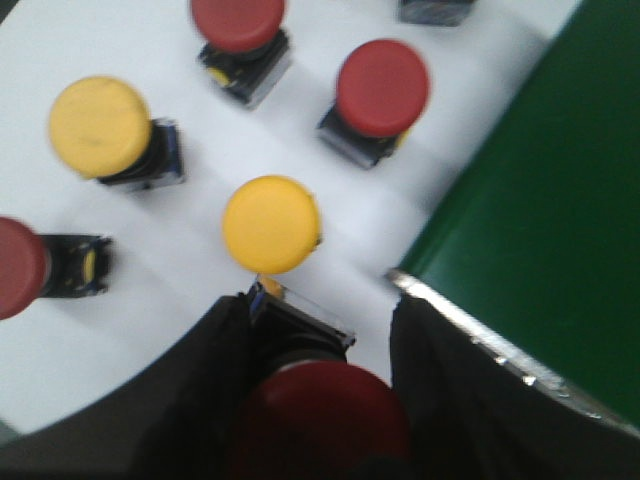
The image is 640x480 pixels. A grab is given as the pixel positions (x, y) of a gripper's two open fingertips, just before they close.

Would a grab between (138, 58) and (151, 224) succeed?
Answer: Yes

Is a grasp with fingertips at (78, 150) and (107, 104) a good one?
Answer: No

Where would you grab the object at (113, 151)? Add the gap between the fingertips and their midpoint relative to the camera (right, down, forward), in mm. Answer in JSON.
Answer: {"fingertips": [[82, 201], [163, 83]], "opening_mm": 63, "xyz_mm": [-87, -33, 218]}

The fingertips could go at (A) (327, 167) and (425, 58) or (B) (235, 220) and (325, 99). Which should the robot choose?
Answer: A

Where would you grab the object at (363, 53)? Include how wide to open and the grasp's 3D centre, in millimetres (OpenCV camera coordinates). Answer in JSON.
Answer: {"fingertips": [[312, 77], [430, 140]], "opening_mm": 60, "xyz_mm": [23, -49, 222]}

